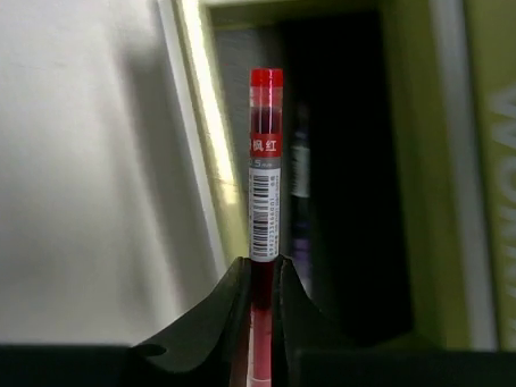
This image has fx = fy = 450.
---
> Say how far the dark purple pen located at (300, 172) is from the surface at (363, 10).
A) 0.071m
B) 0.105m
B
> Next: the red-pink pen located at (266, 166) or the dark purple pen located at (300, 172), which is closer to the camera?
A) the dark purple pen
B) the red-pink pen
B
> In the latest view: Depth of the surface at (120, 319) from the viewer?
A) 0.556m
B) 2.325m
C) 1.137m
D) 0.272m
D
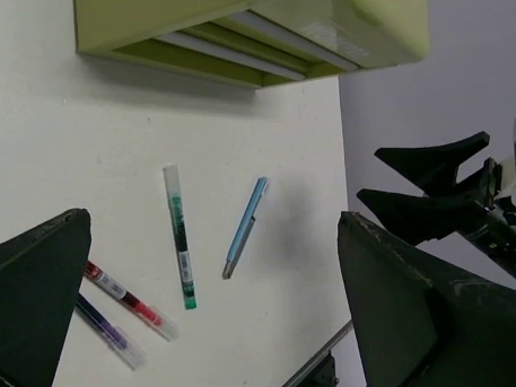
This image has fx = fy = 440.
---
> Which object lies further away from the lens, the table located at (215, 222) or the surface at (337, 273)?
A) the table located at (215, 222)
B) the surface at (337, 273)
B
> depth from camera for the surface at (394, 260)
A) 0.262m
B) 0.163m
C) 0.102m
C
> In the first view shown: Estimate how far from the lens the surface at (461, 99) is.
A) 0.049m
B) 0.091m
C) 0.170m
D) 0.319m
C
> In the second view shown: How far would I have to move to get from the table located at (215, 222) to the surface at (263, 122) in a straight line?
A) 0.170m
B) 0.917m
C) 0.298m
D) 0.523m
A
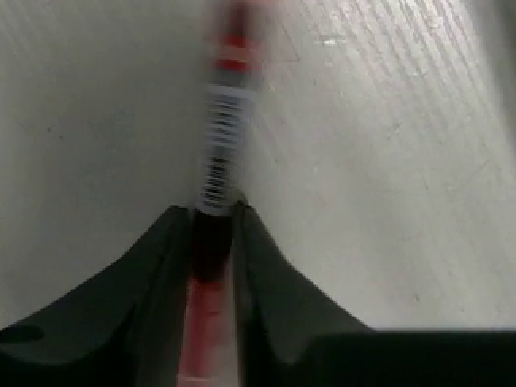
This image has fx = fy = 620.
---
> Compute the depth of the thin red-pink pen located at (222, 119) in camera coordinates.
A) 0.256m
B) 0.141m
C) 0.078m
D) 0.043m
B
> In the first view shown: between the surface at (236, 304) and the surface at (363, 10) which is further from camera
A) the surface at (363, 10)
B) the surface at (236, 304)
A
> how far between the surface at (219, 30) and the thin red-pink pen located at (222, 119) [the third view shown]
0.020m
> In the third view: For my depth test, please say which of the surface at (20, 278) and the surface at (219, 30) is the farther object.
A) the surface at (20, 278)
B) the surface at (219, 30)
A
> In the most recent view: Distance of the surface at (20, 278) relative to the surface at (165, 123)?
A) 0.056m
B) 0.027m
A
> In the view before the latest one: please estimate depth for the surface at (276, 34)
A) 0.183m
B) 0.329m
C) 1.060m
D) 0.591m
B
